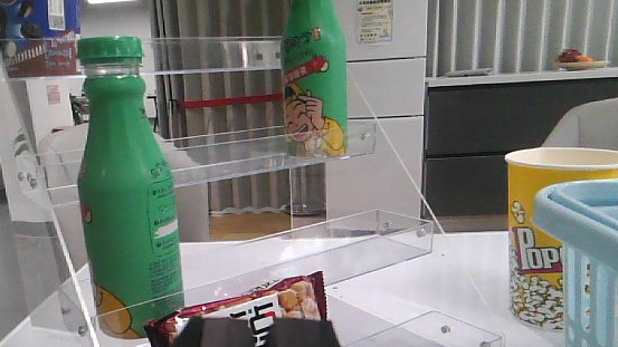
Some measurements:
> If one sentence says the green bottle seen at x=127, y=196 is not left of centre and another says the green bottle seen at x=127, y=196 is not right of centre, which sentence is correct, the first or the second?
the second
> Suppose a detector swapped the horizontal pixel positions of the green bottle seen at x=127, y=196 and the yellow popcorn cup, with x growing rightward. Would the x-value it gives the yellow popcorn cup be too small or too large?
too small
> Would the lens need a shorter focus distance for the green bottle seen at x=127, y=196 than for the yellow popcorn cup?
yes
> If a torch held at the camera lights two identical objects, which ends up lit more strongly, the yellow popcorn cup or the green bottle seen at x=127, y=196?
the green bottle
